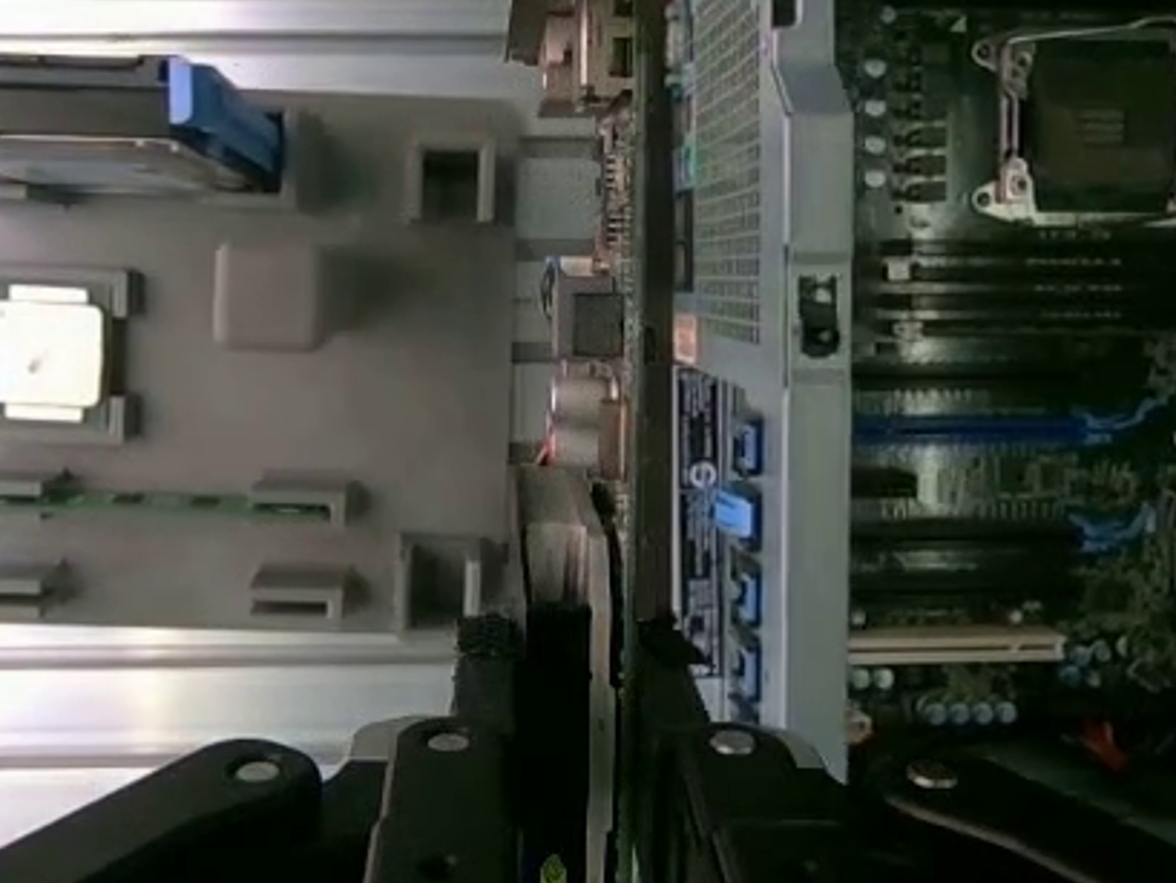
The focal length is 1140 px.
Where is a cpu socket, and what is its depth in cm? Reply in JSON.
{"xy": [1105, 107], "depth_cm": 43.0}
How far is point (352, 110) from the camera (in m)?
0.44
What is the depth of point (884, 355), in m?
0.43
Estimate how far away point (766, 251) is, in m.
0.30
